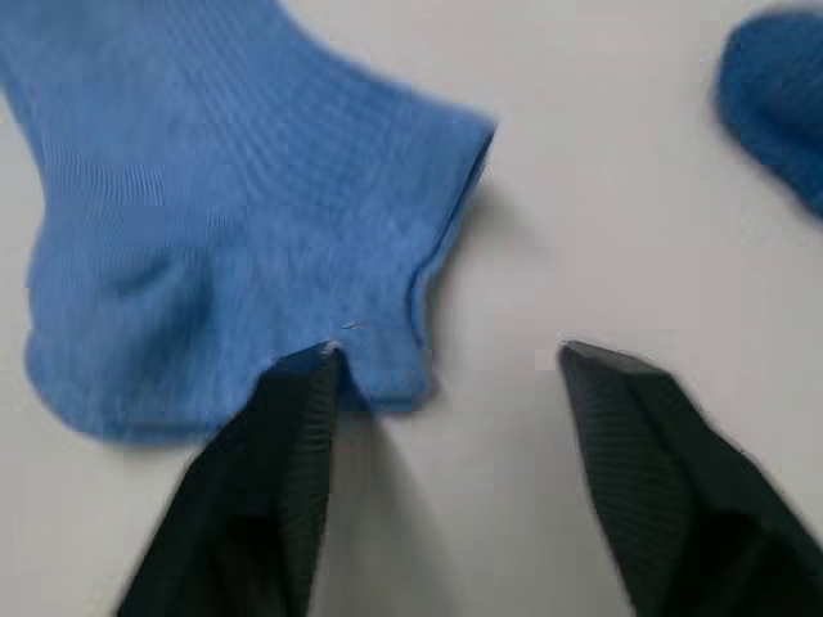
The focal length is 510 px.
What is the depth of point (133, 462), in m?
0.094
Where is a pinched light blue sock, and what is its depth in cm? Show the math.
Location: (255, 198)
Opposite edges: (44, 221), (458, 221)
Span in the image = 458 − 44 = 414 px
Real span ≈ 9.6 cm
Depth = focal length × real span ÷ span in the image = 510 × 9.6 ÷ 414 = 11.8 cm
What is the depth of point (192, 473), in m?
0.065
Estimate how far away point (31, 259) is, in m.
0.112
